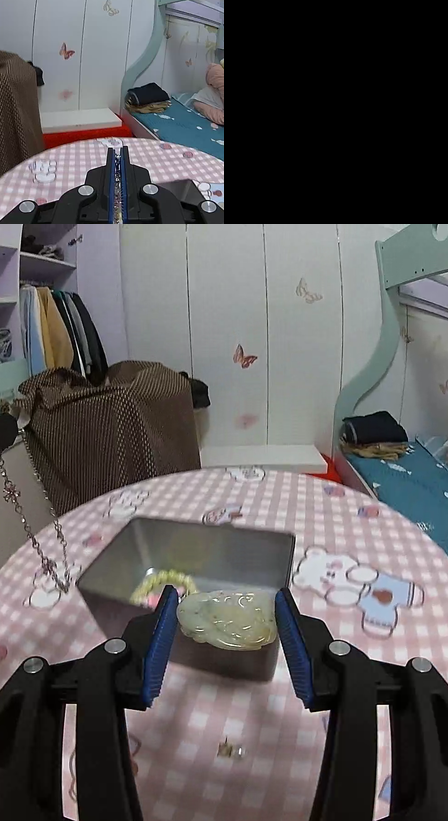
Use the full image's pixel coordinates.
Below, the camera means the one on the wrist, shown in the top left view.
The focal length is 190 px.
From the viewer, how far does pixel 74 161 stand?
16.51 inches

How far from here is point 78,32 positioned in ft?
4.55

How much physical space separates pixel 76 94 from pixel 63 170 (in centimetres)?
123.1

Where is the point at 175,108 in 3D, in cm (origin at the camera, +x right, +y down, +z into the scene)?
(56.9, -2.8, 161.7)

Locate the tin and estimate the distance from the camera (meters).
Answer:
[181, 190], 0.275 meters

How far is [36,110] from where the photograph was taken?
1.07 meters

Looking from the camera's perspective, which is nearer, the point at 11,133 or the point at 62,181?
the point at 62,181

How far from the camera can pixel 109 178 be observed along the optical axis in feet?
0.30

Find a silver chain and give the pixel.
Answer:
(117,184)

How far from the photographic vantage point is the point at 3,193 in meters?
0.29

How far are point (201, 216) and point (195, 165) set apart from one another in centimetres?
40.0

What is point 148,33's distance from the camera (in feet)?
5.13

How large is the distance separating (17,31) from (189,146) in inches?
57.01

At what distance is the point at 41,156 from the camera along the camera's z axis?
0.42 metres

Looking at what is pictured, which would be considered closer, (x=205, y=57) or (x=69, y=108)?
(x=69, y=108)

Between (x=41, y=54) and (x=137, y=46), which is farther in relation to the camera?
(x=137, y=46)

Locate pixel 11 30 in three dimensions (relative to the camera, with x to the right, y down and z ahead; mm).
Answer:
(-774, -613, 1204)

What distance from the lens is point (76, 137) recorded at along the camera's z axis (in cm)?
131.2

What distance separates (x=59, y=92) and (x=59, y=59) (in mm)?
279
